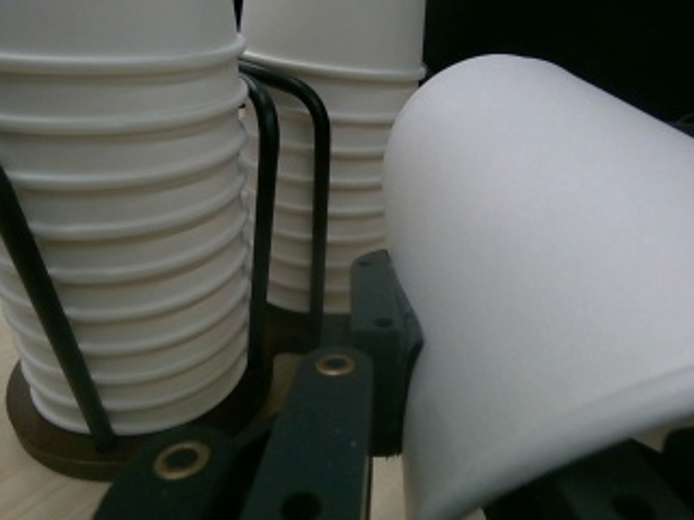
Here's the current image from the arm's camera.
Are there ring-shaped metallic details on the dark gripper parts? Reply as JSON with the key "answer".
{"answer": "yes"}
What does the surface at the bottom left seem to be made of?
It seems to be made of light-coloured wood.
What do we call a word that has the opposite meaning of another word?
It is called an antonym.
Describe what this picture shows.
A dark gripper holds a tilted white cup beside two stacks of white cups in a holder with black rods, set on a light wooden surface.
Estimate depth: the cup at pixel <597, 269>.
The cup at pixel <597, 269> sits about 61 mm away.
